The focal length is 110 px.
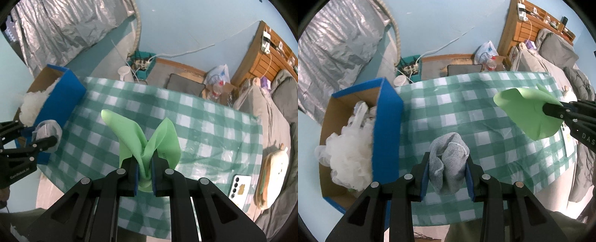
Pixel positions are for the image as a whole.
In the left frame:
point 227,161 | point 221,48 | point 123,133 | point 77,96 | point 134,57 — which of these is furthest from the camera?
point 134,57

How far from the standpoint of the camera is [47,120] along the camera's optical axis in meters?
0.143

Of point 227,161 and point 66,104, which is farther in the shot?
point 66,104

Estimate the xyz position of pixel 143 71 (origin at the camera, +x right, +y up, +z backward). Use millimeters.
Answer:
(-10, 501, -1104)

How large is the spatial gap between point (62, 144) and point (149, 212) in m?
0.300

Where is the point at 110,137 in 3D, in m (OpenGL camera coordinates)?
(-0.082, -0.043, -0.272)

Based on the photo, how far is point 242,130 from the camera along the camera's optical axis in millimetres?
231

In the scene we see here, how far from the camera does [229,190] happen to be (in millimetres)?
183

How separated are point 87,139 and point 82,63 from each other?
2.084 feet

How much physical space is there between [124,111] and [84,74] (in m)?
0.639

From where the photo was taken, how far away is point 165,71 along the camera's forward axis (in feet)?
3.971

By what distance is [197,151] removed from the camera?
0.777ft

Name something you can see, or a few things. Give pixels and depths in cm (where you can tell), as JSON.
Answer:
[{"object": "blue box", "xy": [61, 96], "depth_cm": 25.3}, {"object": "light green cloth", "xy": [141, 137], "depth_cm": 11.6}, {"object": "phone", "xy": [240, 188]}, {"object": "plush toy", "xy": [274, 173]}, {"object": "grey towel", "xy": [47, 130], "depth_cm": 12.8}, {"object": "bench", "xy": [214, 134], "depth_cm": 24.5}]

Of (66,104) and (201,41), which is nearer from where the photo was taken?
(66,104)

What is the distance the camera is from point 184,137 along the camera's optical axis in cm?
25.3

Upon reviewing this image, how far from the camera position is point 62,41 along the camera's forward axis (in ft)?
1.214

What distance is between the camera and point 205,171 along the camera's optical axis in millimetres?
216

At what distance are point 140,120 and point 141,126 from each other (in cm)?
1.7
